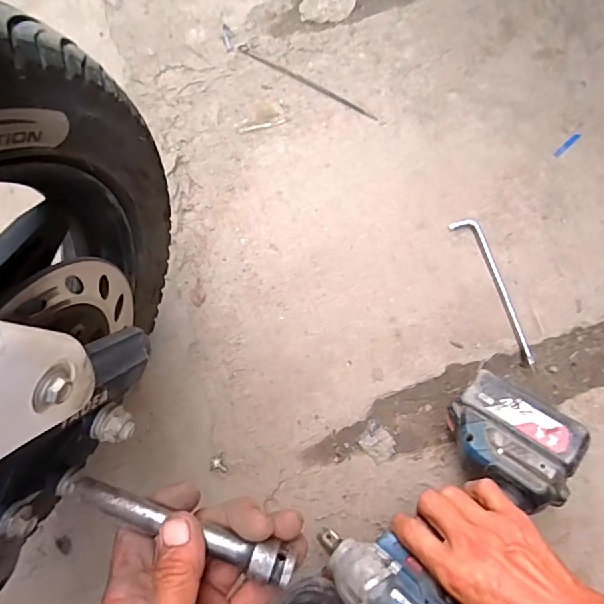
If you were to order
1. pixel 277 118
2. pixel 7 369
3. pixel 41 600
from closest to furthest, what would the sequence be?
1. pixel 7 369
2. pixel 41 600
3. pixel 277 118

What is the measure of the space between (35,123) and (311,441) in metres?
0.381

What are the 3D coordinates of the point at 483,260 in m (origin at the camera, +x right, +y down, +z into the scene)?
(0.203, -0.047, 0.533)

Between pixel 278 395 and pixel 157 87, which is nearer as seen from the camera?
pixel 278 395

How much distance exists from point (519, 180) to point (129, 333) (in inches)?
18.64

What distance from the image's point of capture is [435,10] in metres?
0.611

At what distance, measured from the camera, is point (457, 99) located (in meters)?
0.582

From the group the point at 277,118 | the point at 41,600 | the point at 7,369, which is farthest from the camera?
the point at 277,118

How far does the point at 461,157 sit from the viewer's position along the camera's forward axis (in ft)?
1.853

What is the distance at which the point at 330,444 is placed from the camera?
49.9 cm

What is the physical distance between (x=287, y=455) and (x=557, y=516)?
0.279m

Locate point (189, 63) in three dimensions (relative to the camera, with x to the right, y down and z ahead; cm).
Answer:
(-14.2, -30.0, 59.8)

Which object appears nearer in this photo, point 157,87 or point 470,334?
point 470,334

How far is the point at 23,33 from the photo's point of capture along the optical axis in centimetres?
22.0

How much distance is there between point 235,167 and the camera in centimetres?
56.5

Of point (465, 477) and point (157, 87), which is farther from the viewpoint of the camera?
point (157, 87)

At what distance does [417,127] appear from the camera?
57.3 cm

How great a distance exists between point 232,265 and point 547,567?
1.316 ft

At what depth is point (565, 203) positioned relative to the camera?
21.65 inches

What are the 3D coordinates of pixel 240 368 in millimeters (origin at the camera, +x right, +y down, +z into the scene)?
(-67, 72, 516)

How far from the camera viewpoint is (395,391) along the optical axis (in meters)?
0.513

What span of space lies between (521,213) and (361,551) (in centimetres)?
40.4

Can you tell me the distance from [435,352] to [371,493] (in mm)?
163
